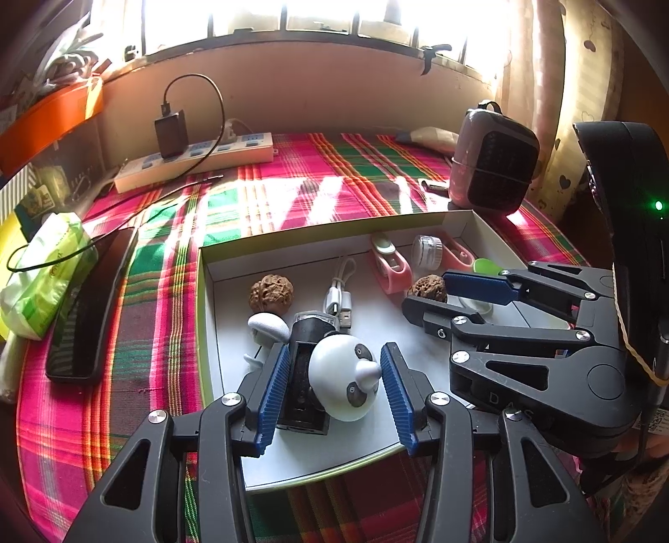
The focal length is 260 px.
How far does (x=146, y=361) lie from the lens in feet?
0.43

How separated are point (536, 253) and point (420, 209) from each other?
6.63 inches

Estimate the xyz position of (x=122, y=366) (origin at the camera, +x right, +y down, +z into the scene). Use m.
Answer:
(-0.146, 0.057, 0.126)

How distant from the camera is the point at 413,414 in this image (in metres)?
0.07

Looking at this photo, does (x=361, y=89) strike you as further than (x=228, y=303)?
Yes

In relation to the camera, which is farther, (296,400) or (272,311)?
(272,311)

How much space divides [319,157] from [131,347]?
0.34m

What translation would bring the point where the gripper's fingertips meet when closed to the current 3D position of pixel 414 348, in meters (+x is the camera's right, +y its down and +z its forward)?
(0.053, 0.007, 0.028)

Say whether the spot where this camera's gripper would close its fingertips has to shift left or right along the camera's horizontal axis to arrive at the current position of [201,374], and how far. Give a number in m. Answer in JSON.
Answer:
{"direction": "left", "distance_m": 0.060}

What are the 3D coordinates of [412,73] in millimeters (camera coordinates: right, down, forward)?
(167, -453, 397)

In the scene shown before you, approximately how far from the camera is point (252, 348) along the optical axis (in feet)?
0.49

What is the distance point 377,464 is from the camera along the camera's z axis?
0.366 feet

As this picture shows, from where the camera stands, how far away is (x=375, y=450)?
11.5cm

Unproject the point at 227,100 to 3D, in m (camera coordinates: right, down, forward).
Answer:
(-0.200, -0.346, 0.364)

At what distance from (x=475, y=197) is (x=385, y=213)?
0.12m

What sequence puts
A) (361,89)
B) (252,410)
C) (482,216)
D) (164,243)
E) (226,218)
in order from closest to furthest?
(252,410)
(164,243)
(226,218)
(482,216)
(361,89)

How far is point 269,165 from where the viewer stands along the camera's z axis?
1.045 ft

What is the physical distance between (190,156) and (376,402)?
36.8 cm

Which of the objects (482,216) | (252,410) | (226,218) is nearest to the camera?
(252,410)

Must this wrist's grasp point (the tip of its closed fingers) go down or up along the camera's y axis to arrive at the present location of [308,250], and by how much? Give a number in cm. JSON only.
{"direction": "up", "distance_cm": 5.9}

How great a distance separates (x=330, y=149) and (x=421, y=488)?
0.43 m

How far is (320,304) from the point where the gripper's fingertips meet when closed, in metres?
0.05

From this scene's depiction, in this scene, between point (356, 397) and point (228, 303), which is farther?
point (228, 303)

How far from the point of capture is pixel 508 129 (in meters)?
0.20

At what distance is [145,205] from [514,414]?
0.38m

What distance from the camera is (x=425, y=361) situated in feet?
0.50

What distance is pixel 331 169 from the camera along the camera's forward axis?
1.065 feet
